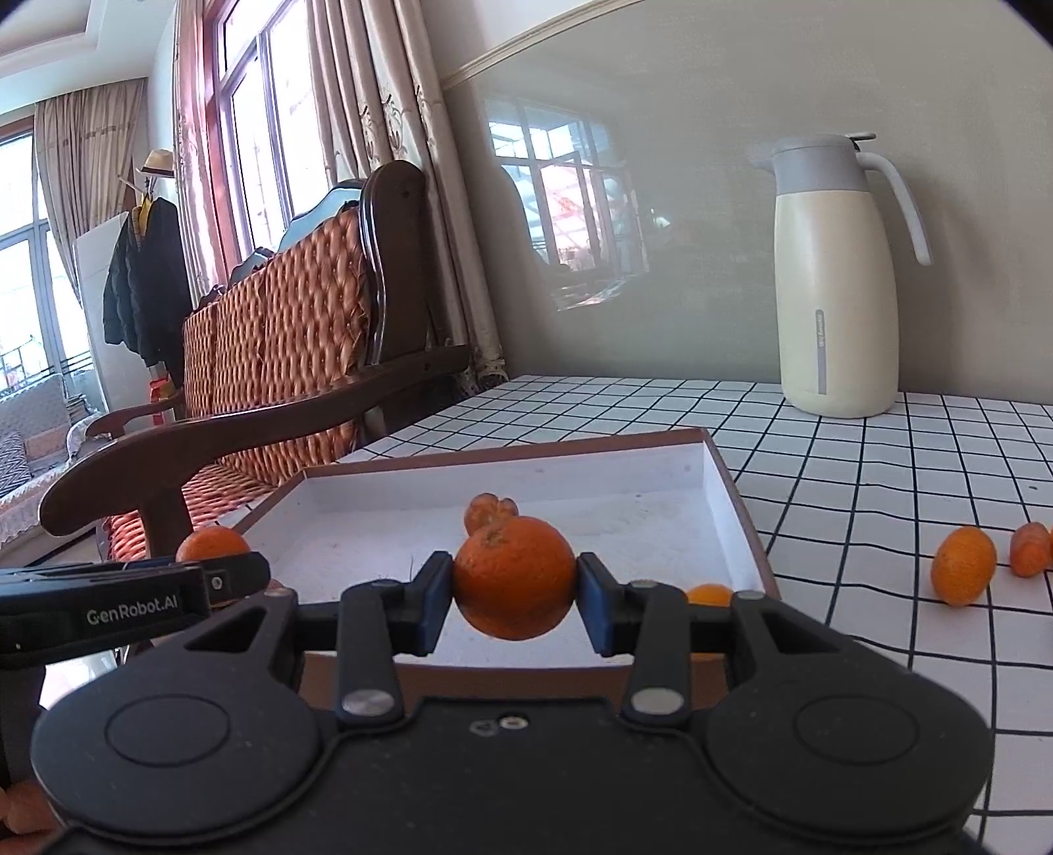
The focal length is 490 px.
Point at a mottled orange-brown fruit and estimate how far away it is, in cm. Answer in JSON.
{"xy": [513, 571], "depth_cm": 12.3}
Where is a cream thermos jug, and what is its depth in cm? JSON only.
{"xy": [835, 280], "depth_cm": 36.1}
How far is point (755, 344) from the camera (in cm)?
56.7
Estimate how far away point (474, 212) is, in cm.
78.7
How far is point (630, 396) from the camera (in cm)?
59.0
